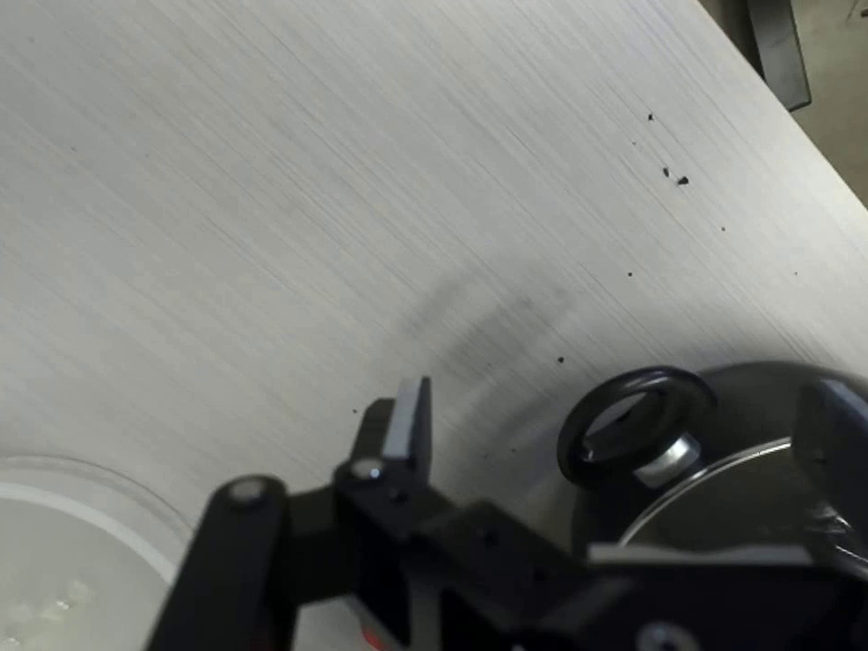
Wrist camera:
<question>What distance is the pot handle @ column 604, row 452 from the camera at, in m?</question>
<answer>Depth: 0.323 metres.</answer>
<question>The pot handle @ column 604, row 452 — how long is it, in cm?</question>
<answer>I'd put the pot handle @ column 604, row 452 at 7.8 centimetres.</answer>
